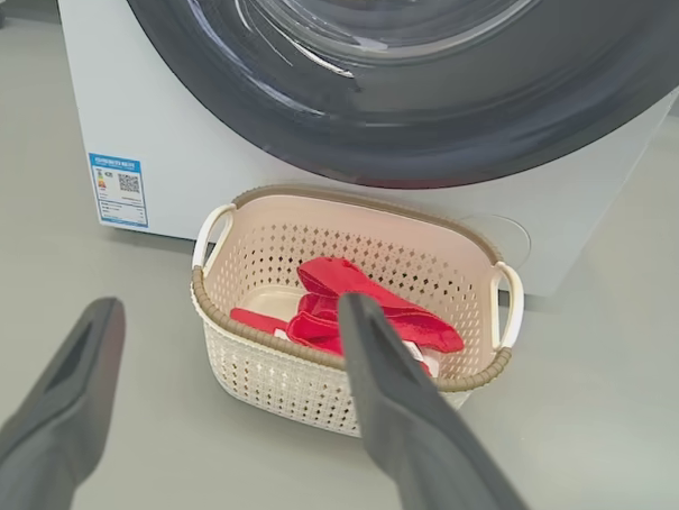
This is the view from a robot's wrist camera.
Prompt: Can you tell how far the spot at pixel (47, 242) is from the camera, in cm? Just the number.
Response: 62.9

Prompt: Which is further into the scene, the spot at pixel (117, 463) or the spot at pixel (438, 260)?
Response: spot at pixel (438, 260)

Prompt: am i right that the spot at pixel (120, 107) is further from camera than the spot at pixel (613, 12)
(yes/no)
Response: yes

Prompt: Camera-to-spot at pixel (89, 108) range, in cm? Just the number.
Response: 58.8

